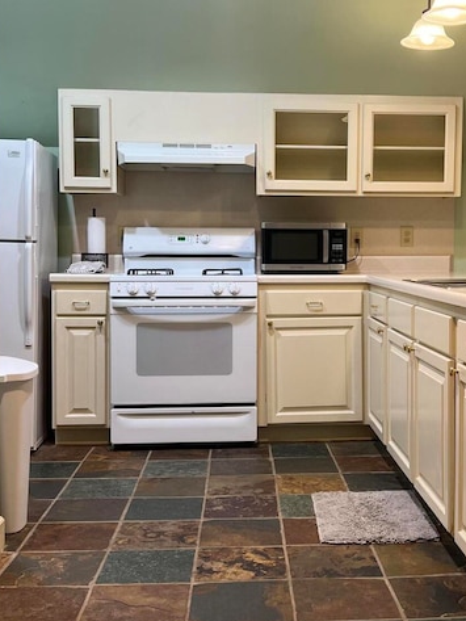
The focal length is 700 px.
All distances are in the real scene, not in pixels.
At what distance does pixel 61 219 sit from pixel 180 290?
1.00 meters

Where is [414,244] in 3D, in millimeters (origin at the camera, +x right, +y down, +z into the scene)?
(1091, -396, 4104)

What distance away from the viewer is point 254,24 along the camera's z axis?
3.61 m

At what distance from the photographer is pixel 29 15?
3607mm

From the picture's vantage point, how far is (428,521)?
2.52 metres

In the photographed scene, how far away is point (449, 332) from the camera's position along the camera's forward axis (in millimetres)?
2093

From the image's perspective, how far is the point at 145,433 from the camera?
11.8ft

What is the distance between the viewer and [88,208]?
4074mm

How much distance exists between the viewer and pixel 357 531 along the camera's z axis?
2459mm

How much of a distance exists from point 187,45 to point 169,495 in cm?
230

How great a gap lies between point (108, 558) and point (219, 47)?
2.62m

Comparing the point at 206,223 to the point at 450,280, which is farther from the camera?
the point at 206,223

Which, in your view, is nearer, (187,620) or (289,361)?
(187,620)

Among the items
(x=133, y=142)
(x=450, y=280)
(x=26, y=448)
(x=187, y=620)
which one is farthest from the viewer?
(x=133, y=142)

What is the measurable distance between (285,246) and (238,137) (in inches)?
25.3

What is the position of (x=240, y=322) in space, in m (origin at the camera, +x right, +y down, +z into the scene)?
(0.05, 0.06, 3.57)

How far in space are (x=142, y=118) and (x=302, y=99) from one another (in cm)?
86

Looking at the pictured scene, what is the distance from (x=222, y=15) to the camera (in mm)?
3579

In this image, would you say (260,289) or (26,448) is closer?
(26,448)

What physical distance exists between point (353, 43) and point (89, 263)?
6.05 feet

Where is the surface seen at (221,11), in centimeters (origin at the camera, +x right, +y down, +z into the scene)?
(-6, -153, 356)

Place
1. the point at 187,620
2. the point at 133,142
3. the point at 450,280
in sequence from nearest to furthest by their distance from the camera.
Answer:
the point at 187,620 → the point at 450,280 → the point at 133,142

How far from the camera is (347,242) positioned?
3879 millimetres
